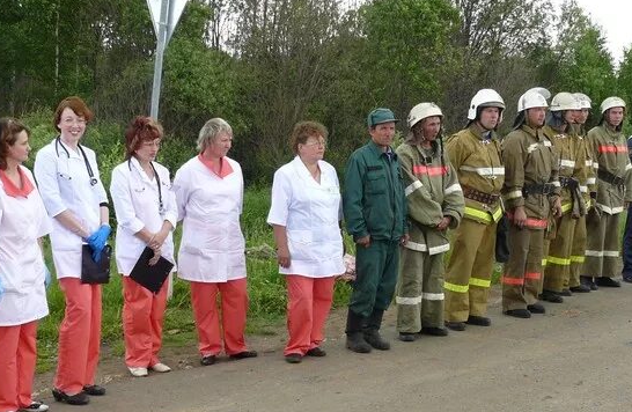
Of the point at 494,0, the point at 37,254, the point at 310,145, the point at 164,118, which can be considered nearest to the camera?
the point at 37,254

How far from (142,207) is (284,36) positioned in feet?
73.0

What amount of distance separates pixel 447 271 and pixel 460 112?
89.0ft

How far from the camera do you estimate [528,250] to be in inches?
393

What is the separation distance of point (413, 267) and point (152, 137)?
8.83 ft

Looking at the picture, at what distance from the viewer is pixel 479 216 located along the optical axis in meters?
9.21

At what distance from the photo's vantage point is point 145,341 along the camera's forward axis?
7.49 meters

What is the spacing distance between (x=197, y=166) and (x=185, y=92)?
20.1 m

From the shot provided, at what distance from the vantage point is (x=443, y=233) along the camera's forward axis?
878cm

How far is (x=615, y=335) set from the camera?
8.75m

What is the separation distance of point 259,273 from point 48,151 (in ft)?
13.1

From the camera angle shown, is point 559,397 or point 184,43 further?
point 184,43

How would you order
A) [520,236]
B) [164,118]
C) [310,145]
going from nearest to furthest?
[310,145] → [520,236] → [164,118]

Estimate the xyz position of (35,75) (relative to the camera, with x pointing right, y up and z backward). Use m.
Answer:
(-9.77, 4.53, -33.88)

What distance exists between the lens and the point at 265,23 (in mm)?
29556

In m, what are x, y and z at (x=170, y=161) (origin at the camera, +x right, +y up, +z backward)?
(-4.01, 1.23, -26.65)

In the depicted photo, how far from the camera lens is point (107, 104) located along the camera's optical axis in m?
28.3

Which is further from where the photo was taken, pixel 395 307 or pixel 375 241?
pixel 395 307

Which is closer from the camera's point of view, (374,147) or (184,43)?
(374,147)

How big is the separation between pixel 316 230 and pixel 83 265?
82.5 inches

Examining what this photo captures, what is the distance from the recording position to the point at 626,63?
59487 mm

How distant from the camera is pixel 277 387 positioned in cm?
704

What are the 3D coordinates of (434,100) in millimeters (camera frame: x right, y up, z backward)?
(4141, 3691, -33540)
